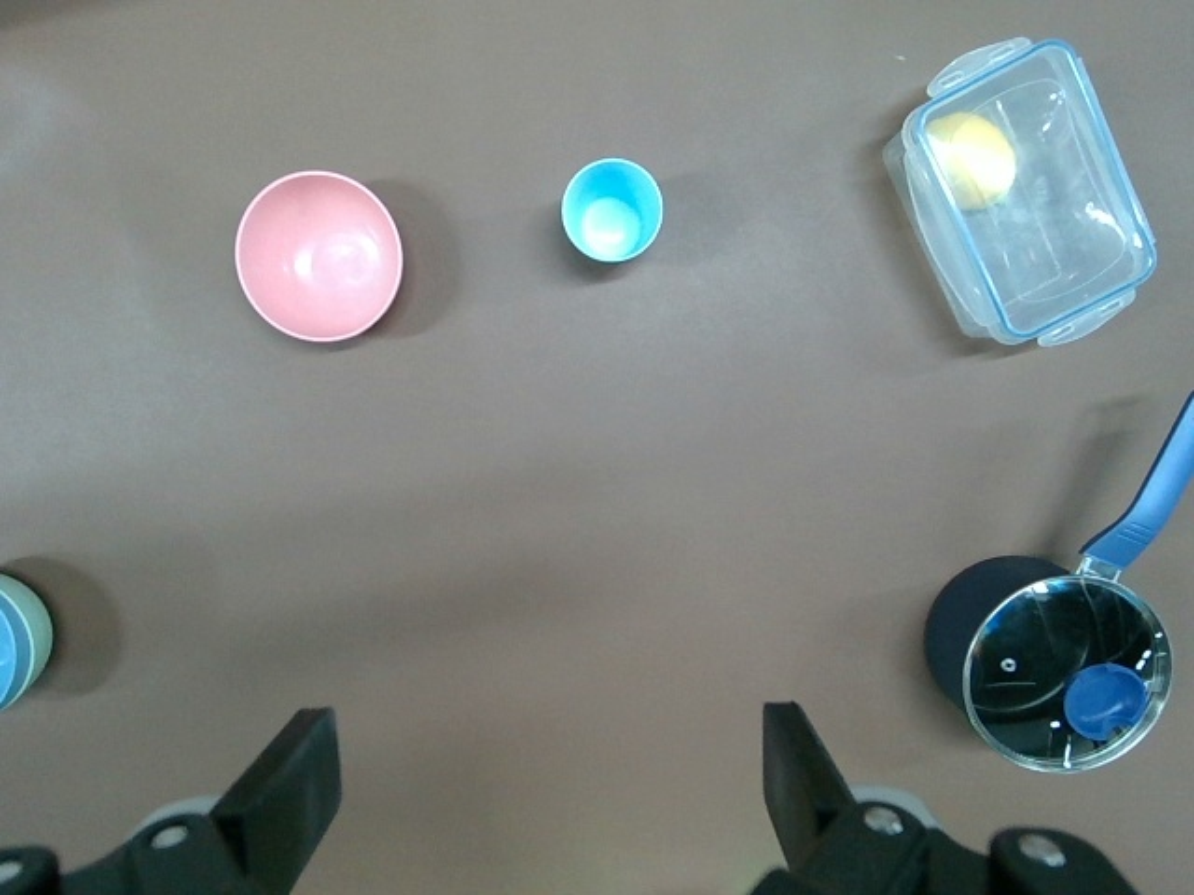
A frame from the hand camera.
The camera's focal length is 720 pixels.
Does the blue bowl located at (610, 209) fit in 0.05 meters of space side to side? Nope.
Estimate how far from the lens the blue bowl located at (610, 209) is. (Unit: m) 0.613 meters.
